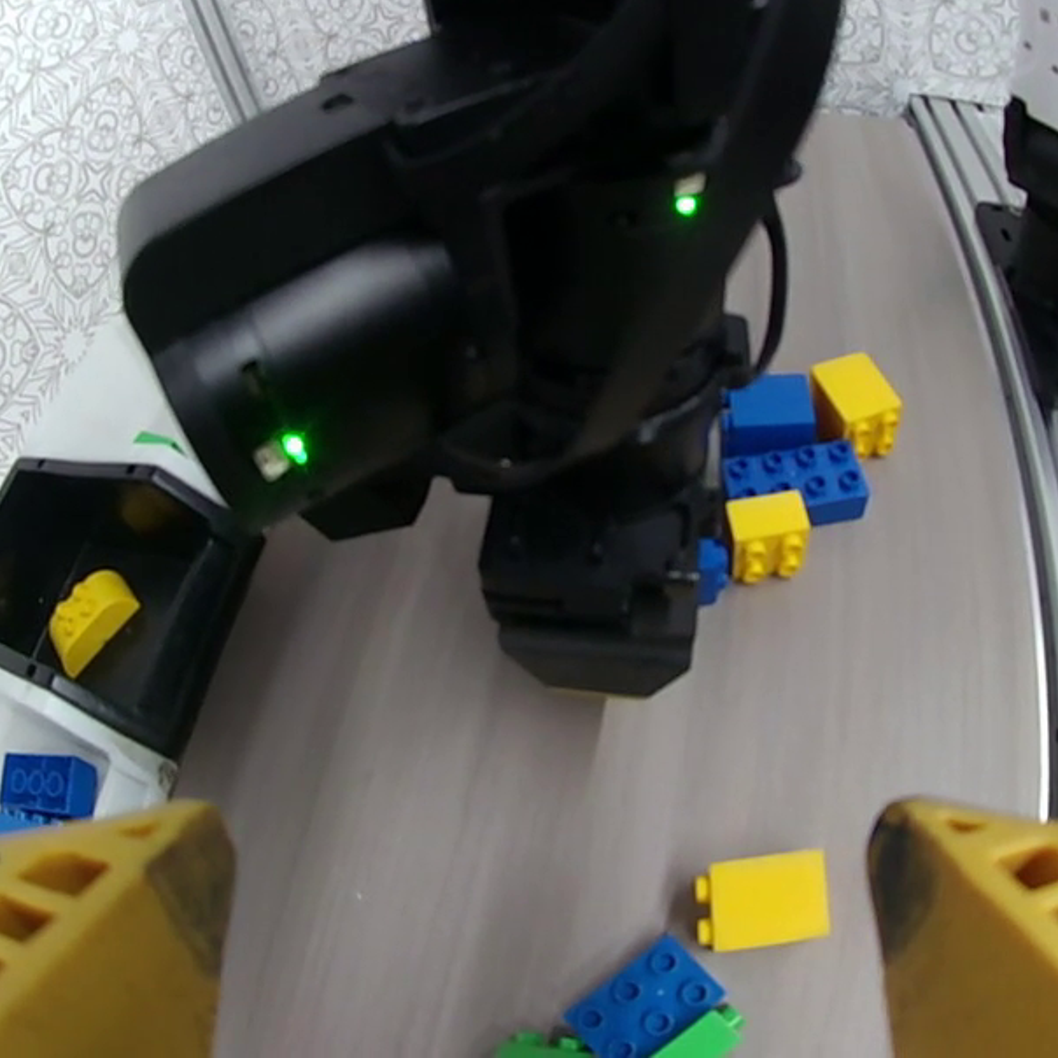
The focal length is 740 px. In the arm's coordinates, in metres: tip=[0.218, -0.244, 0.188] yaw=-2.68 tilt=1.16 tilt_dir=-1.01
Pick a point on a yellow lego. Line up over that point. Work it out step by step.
Yellow lego: pixel (766, 901)
Going straight down, the gripper lands at: (646, 936)
Error right in the image ≈ 0.042 m
Error up in the image ≈ 0.005 m
Image right, in the arm's axes = (cos(yaw), sin(yaw)) = (cos(-2.68), sin(-2.68)) = (-0.895, -0.445)
Image up, in the arm's axes = (-sin(yaw), cos(yaw)) = (0.445, -0.895)
Move = error right * image right + error up * image up = 0.042 * (-0.895, -0.445) + 0.005 * (0.445, -0.895) = (-0.035, -0.023) m
Target = tip + move = (0.218, -0.244) + (-0.035, -0.023) = (0.183, -0.267) m
Distance to move = sqrt((-0.035)^2 + (-0.023)^2) = 0.042 m
Lined up already (within 0.02 m)? 0.042 >= 0.02, so no
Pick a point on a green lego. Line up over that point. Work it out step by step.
Green lego: pixel (712, 1034)
Going straight down, the gripper lands at: (646, 936)
Error right in the image ≈ 0.022 m
Error up in the image ≈ -0.040 m
Image right, in the arm's axes = (cos(yaw), sin(yaw)) = (cos(-2.68), sin(-2.68)) = (-0.895, -0.445)
Image up, in the arm's axes = (-sin(yaw), cos(yaw)) = (0.445, -0.895)
Move = error right * image right + error up * image up = 0.022 * (-0.895, -0.445) + (-0.040) * (0.445, -0.895) = (-0.037, 0.026) m
Target = tip + move = (0.218, -0.244) + (-0.037, 0.026) = (0.181, -0.218) m
Distance to move = sqrt((-0.037)^2 + 0.026^2) = 0.045 m
Lined up already (within 0.02 m)? 0.045 >= 0.02, so no
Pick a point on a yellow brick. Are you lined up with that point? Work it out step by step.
Yellow brick: pixel (771, 528)
Going straight down, the gripper lands at: (646, 936)
Error right in the image ≈ 0.064 m
Error up in the image ≈ 0.149 m
Image right, in the arm's axes = (cos(yaw), sin(yaw)) = (cos(-2.68), sin(-2.68)) = (-0.895, -0.445)
Image up, in the arm's axes = (-sin(yaw), cos(yaw)) = (0.445, -0.895)
Move = error right * image right + error up * image up = 0.064 * (-0.895, -0.445) + 0.149 * (0.445, -0.895) = (0.009, -0.162) m
Target = tip + move = (0.218, -0.244) + (0.009, -0.162) = (0.227, -0.406) m
Distance to move = sqrt(0.009^2 + (-0.162)^2) = 0.162 m
Lined up (within 0.02 m)? 0.162 >= 0.02, so no
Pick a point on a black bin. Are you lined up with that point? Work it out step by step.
Black bin: pixel (60, 522)
Going straight down, the gripper lands at: (646, 936)
Error right in the image ≈ -0.335 m
Error up in the image ≈ 0.210 m
Image right, in the arm's axes = (cos(yaw), sin(yaw)) = (cos(-2.68), sin(-2.68)) = (-0.895, -0.445)
Image up, in the arm's axes = (-sin(yaw), cos(yaw)) = (0.445, -0.895)
Move = error right * image right + error up * image up = -0.335 * (-0.895, -0.445) + 0.210 * (0.445, -0.895) = (0.393, -0.039) m
Target = tip + move = (0.218, -0.244) + (0.393, -0.039) = (0.611, -0.283) m
Distance to move = sqrt(0.393^2 + (-0.039)^2) = 0.395 m
Lined up (within 0.02 m)? 0.395 >= 0.02, so no
